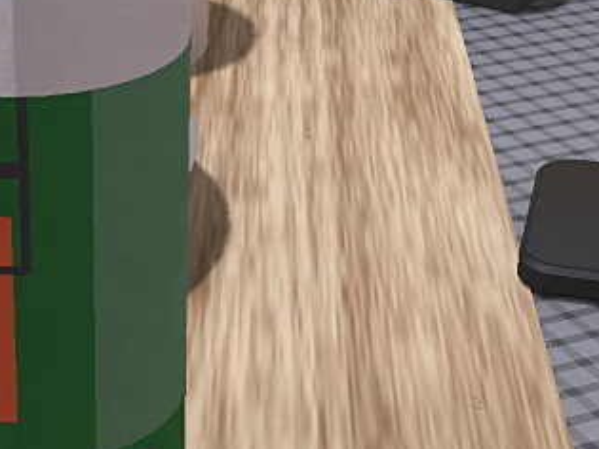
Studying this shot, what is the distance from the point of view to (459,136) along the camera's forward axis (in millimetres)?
554

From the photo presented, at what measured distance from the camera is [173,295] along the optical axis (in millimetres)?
318

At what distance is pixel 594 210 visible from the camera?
1.611 feet

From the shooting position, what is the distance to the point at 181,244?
317 mm

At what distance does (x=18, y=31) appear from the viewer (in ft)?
0.91

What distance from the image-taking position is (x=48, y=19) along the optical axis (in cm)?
27.7

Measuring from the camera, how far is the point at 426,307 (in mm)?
456
